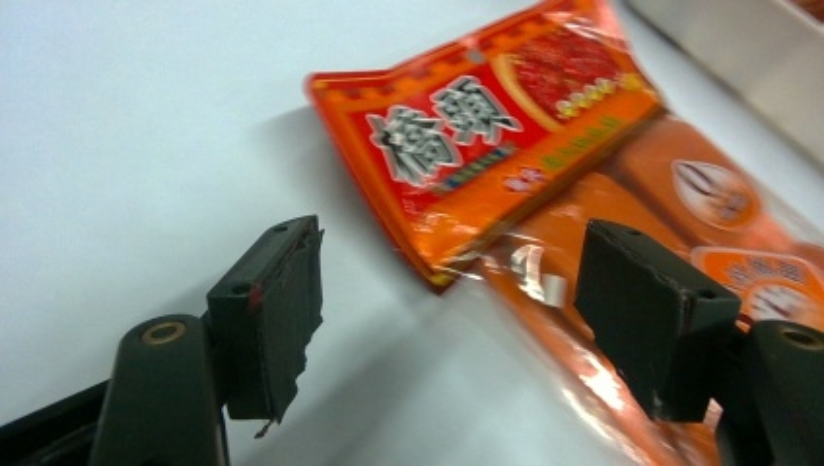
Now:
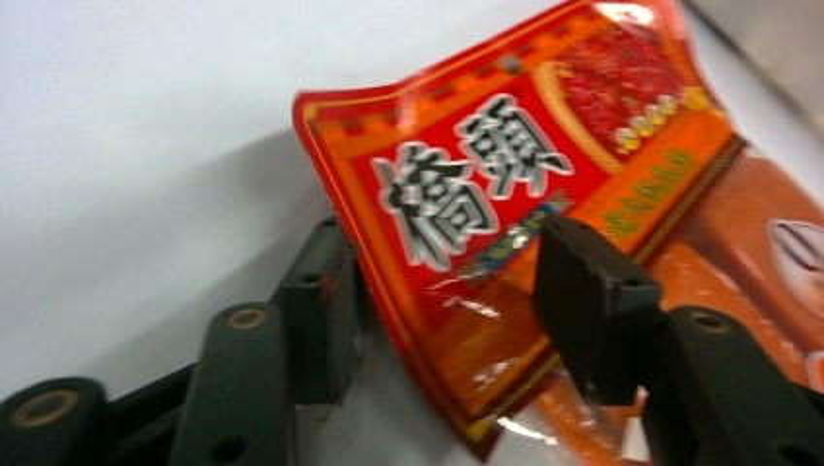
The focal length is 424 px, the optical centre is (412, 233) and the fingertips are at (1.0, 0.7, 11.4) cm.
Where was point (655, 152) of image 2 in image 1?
[590, 118]
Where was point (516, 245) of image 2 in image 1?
[474, 174]
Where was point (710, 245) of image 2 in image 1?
[622, 176]
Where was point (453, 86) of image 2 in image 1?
[429, 69]
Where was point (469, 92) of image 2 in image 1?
[441, 73]
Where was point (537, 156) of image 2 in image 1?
[492, 117]
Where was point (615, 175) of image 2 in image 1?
[554, 132]
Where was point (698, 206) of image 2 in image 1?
[618, 152]
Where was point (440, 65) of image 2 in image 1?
[420, 56]
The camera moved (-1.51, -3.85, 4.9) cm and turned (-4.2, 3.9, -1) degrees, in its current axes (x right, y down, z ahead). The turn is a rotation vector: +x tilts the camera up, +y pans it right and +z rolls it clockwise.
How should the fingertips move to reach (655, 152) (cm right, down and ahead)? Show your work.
Match in image 1: (590, 118)
Lens distortion: small
Corrected for the turn = (590, 118) rotated by (4.2, -3.9, 1) degrees = (563, 90)
Parallax in x = 563 − 655 = -92 px
Pixels from centre = 563 − 412 = 151 px
Depth = (focal length × move right − pixels from centre × move ahead) ÷ parallax = (424 × (-1.51) − 151 × 4.9) ÷ (-92) = (-640.24 − 739.9) ÷ (-92) = -1380.14 ÷ (-92) = 15.0 cm
Right of the camera = (x − centre x) × depth ÷ focal length = (655 − 412) × 15.0 ÷ 424 = 8.6 cm
Down from the camera = (y − centre y) × depth ÷ focal length = (152 − 233) × 15.0 ÷ 424 = -2.9 cm
From the fingertips = (right, down, depth) − fingertips = (8.6, -2.9, 15.0) − (1.0, 0.7, 11.4) = (7.6, -3.6, 3.6) cm
Would closing now pinch that exact spot? no
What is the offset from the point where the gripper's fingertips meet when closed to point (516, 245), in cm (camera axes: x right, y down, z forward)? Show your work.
Match in image 1: (474, 174)
Lens distortion: small
Corrected for the turn = (474, 174) rotated by (4.2, -3.9, 1) degrees = (447, 143)
Parallax in y = 143 − 245 = -102 px
Pixels from centre = 143 − 233 = -90 px
Depth = (focal length × move down − pixels from centre × move ahead) ÷ parallax = (424 × (-3.85) − (-90) × 4.9) ÷ (-102) = (-1632.4 − (-441)) ÷ (-102) = -1191.4 ÷ (-102) = 11.7 cm
Right of the camera = (x − centre x) × depth ÷ focal length = (516 − 412) × 11.7 ÷ 424 = 2.9 cm
Down from the camera = (y − centre y) × depth ÷ focal length = (245 − 233) × 11.7 ÷ 424 = 0.3 cm
From the fingertips = (right, down, depth) − fingertips = (2.9, 0.3, 11.7) − (1.0, 0.7, 11.4) = (1.9, -0.4, 0.3) cm
Would closing now pinch that exact spot? yes
